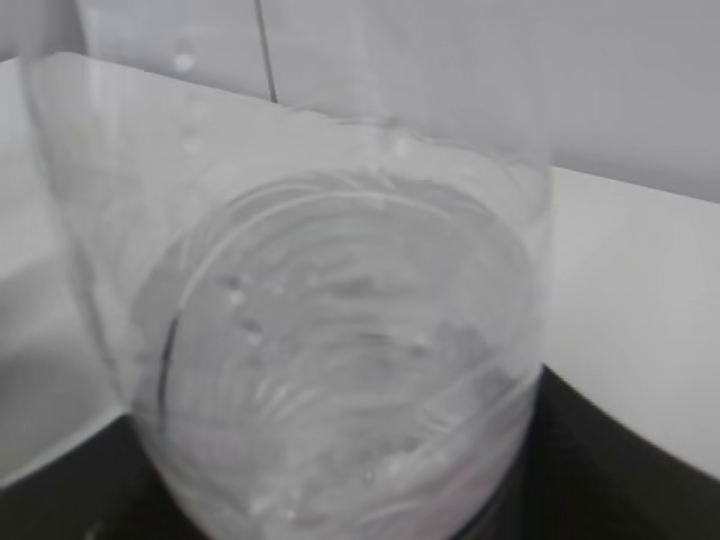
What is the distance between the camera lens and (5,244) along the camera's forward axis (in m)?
0.364

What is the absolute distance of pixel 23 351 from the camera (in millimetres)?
280

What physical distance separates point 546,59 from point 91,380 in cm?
32.6

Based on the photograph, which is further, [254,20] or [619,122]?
[254,20]

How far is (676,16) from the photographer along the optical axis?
1.010 ft

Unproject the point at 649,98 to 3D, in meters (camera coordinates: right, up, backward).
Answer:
(0.175, 0.092, -0.339)

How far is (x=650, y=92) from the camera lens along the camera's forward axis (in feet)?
1.105

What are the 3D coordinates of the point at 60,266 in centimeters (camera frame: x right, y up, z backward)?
(-18.5, -1.0, -34.0)

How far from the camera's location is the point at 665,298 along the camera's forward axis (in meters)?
0.271

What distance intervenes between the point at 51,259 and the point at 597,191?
0.346m

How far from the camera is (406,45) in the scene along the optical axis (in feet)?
1.379

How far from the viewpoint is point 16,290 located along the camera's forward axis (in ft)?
1.056

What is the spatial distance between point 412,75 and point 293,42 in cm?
12.4

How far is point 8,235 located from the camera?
1.223 feet

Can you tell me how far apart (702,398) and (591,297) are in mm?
68

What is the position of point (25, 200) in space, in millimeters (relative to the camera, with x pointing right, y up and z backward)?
(-249, 36, -412)

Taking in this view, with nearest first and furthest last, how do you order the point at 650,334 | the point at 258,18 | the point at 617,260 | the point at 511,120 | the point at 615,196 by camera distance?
the point at 650,334, the point at 617,260, the point at 615,196, the point at 511,120, the point at 258,18

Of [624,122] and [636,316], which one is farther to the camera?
[624,122]

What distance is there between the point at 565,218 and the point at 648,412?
0.461 ft

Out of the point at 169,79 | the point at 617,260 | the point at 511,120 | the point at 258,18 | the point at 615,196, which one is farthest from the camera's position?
the point at 169,79

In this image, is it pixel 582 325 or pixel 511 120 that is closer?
pixel 582 325

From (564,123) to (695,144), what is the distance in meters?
0.080

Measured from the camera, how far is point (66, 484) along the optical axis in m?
0.070
